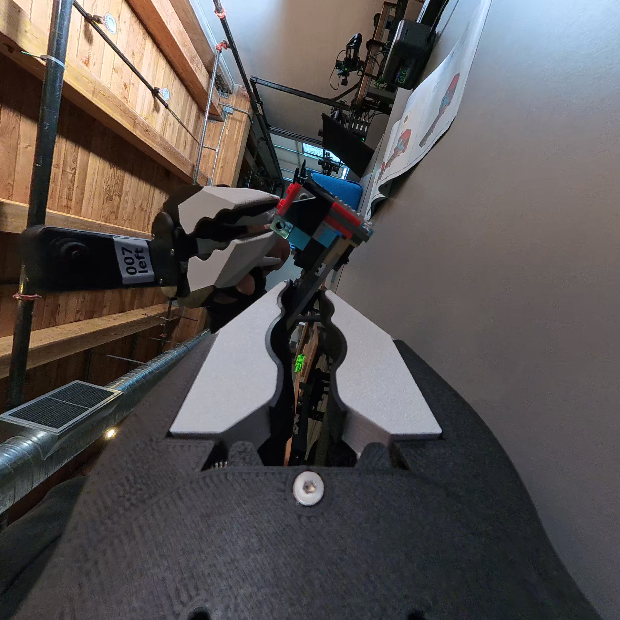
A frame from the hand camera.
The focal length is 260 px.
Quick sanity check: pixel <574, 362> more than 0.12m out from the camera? no
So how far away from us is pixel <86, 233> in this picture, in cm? 19.2cm
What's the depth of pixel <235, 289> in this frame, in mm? 206mm
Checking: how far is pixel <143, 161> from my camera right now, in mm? 3449mm
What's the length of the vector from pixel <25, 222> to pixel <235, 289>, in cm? 291.4cm
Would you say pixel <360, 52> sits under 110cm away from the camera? no
